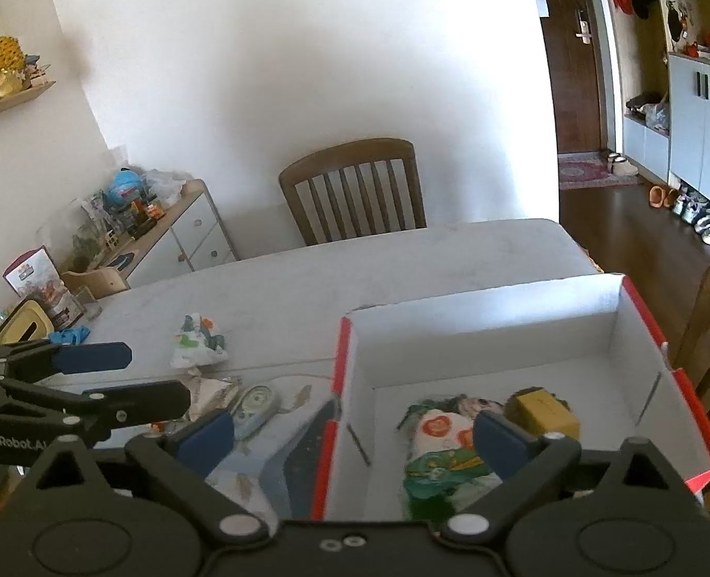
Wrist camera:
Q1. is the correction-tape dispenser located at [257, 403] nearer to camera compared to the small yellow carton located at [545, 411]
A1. nope

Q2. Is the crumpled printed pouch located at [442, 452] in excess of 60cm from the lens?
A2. nope

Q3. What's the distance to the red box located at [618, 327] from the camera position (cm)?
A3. about 32.5cm

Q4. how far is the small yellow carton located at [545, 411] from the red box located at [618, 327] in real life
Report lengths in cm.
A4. about 13.0cm

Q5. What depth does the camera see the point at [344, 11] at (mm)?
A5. about 994mm

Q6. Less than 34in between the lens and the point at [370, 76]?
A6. nope

